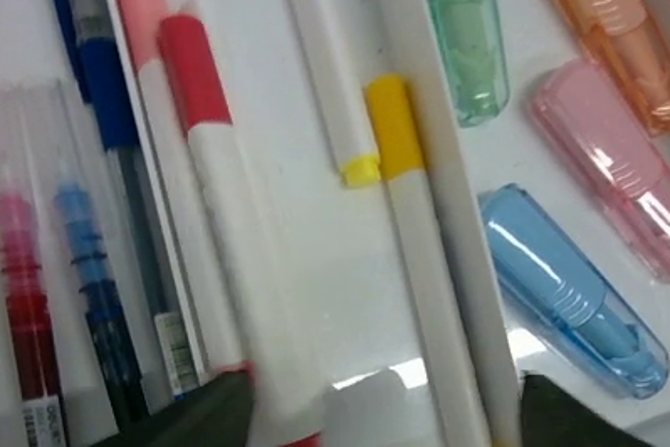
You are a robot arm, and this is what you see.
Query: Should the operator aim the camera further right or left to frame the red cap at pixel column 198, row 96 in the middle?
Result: left
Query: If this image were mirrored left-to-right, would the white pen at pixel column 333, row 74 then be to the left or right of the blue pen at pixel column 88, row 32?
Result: left
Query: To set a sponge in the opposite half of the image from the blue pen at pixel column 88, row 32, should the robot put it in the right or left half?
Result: right
